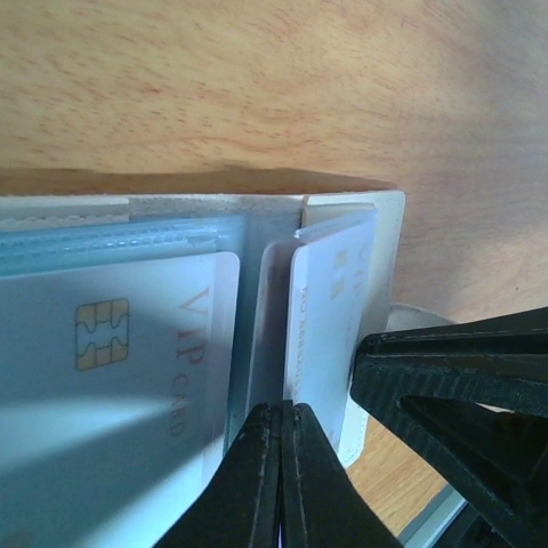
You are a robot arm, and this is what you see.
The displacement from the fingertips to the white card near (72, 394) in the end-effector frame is 33 mm left, 24 mm up and 17 mm back.
